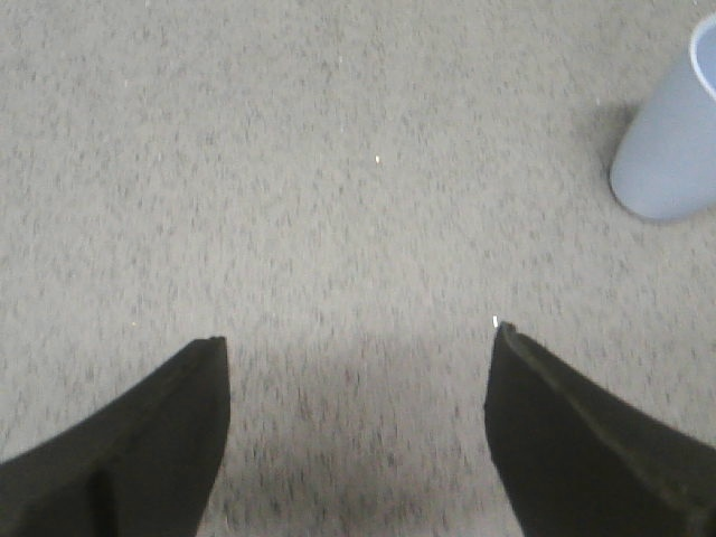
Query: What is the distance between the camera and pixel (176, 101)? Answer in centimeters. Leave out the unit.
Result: 34.9
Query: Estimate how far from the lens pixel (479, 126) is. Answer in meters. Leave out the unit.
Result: 0.359
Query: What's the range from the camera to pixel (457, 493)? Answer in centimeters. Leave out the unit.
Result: 25.8
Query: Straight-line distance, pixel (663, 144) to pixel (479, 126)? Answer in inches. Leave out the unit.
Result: 4.4
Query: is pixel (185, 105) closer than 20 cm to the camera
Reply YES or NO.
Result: NO
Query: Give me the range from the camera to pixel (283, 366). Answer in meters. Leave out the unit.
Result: 0.278
